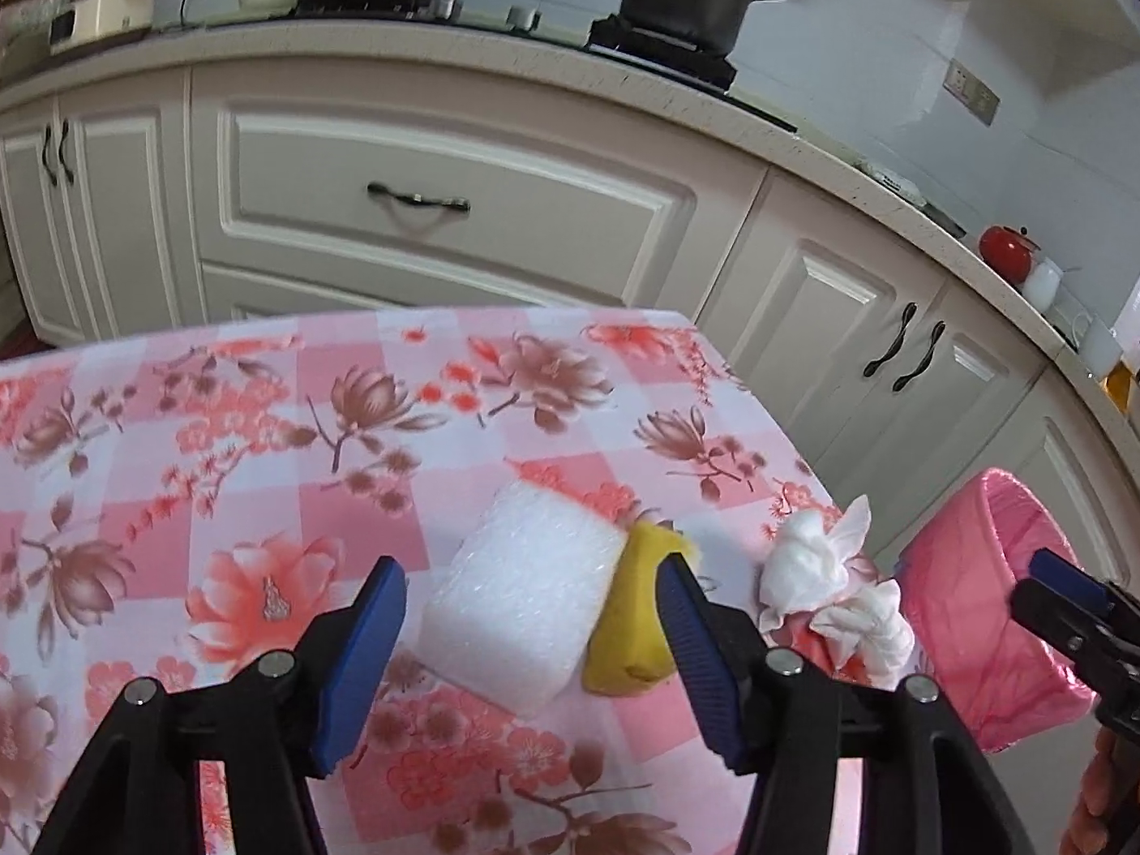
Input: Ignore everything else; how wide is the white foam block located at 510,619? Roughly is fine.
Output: 5 cm
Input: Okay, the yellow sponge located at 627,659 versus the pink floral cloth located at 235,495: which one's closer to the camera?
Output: the yellow sponge
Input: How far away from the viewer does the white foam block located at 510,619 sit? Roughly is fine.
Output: 15 cm
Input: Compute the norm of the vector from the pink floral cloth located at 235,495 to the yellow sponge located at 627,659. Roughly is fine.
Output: 19 cm
